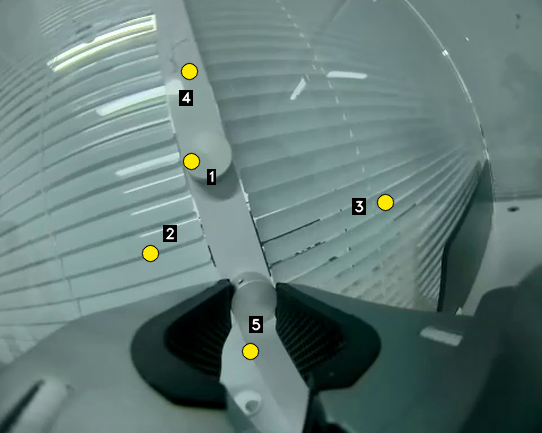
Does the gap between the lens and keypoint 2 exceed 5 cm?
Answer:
Yes
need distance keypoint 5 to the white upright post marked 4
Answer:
Approximately 24.6 cm
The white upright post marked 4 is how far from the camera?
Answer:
Approximately 10.2 cm
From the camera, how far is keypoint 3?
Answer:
Approximately 19.0 cm
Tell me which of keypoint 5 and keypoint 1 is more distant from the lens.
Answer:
Keypoint 5
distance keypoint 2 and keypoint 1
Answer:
Approximately 7.6 cm
